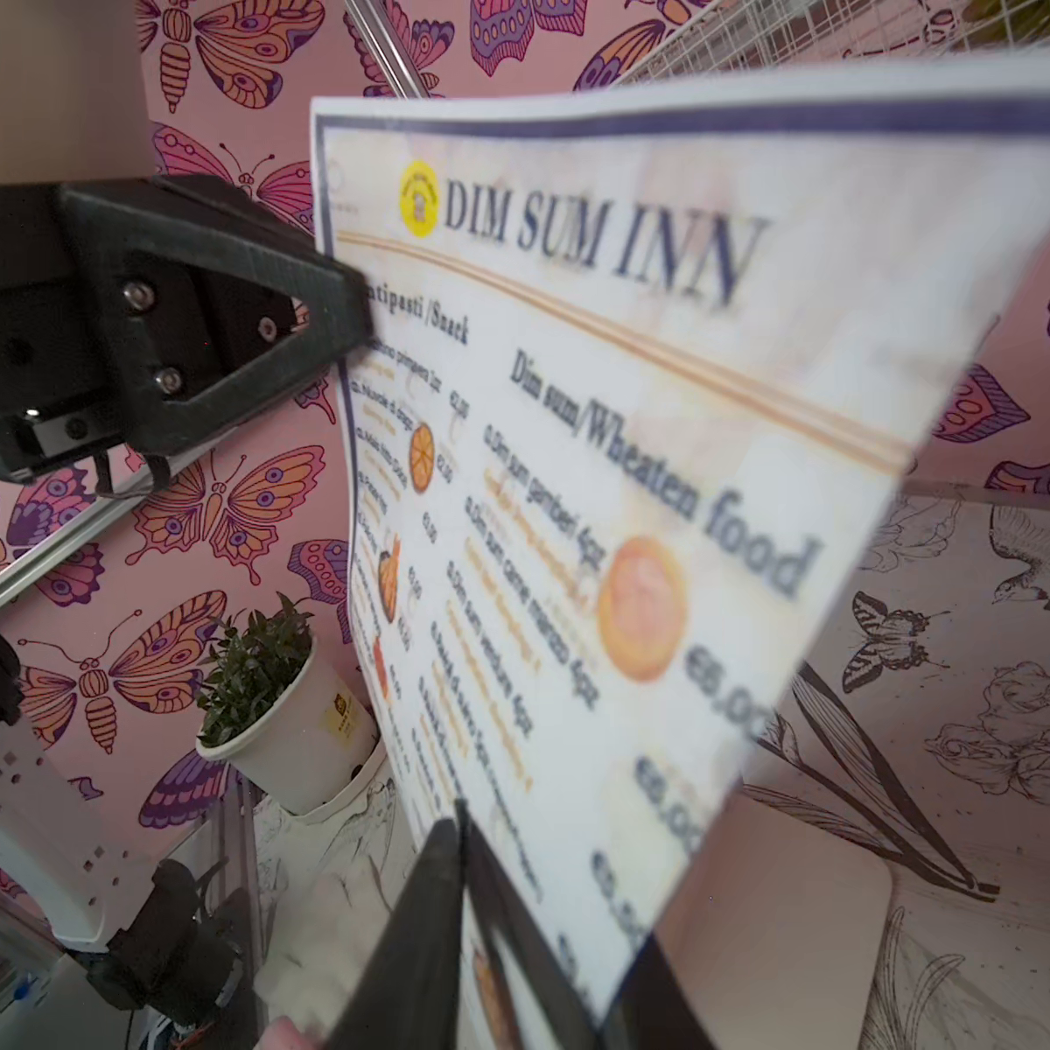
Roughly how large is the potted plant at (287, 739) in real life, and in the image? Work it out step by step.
Physical size: about 21.5 cm
Opposite edges: (222, 630), (325, 802)
Size in the image = sqrt((325 - 222)^2 + (802 - 630)^2) = 200 px
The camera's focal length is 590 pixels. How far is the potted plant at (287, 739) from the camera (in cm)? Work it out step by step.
Distance = focal length * physical size / size in the image = 590 * 21.5 / 200 = 63.4 cm
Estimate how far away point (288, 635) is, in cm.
66.9
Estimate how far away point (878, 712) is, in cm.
41.3
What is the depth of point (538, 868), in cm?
7.4
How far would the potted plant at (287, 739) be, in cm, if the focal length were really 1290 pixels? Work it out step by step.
Distance = focal length * physical size / size in the image = 1290 * 21.5 / 200 = 138.7 cm
